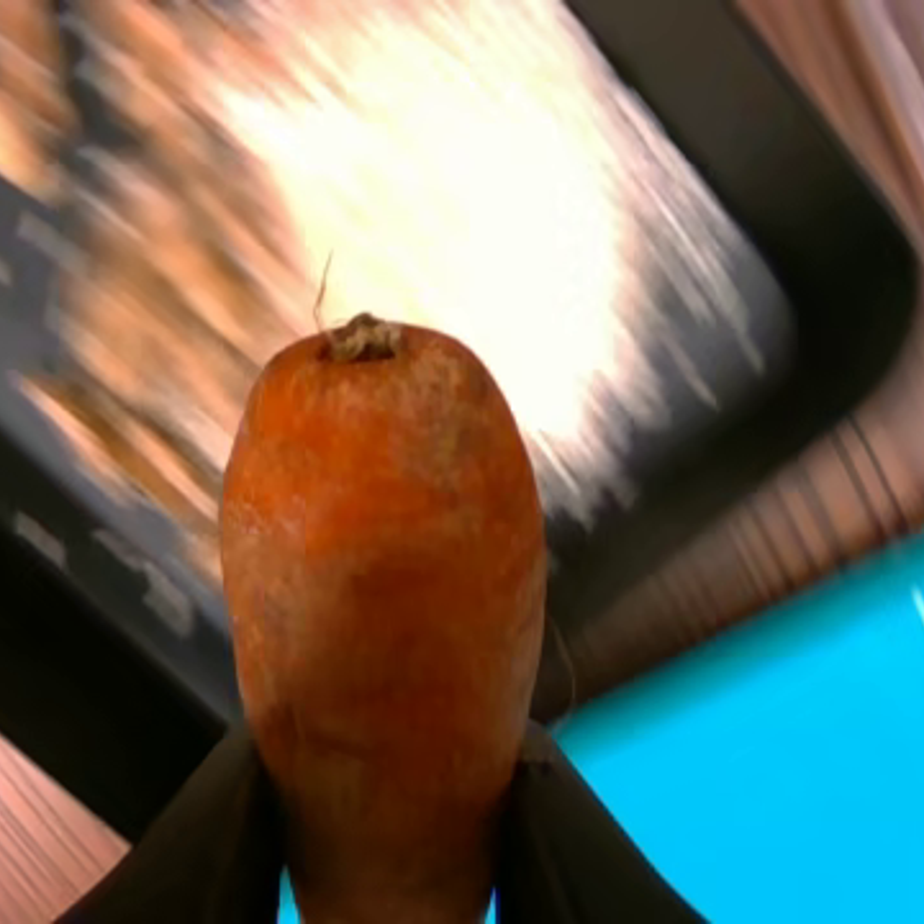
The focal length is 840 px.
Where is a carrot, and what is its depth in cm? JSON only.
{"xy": [383, 550], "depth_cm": 6.6}
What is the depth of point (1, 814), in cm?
22.7
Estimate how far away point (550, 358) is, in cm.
17.7
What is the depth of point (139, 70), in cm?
16.5
